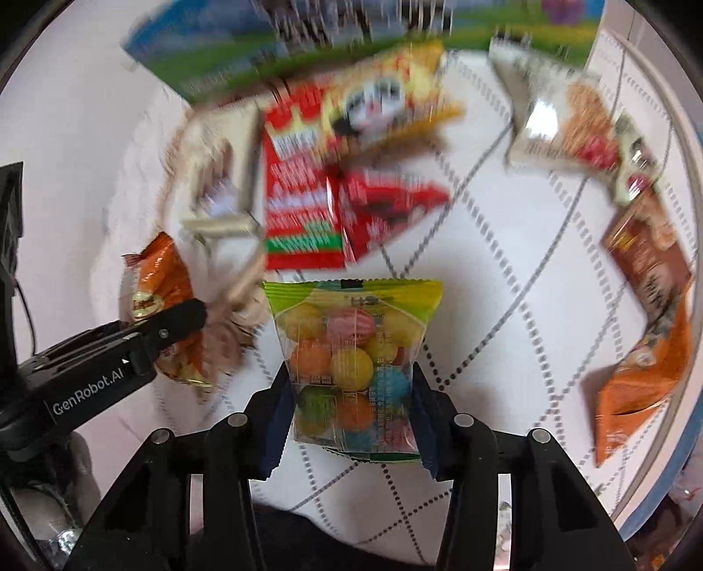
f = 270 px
Q: Give me the depth of the candy pack located at x=352, y=360. Answer in a sentence.
A: It's roughly 9.7 cm from the lens.
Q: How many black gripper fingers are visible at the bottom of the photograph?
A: Two fingers.
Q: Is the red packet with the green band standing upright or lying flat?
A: The red packet with the green band is lying flat on the white surface.
Q: How far is the spot located at x=505, y=272 from me, looking through this camera? Tell me briefly.
A: 11.5 cm or so.
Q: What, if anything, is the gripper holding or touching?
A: The gripper is holding a clear packet of multicoloured round balls with a yellow-green top edge.
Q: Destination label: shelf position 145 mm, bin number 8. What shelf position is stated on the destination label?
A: 145 mm.
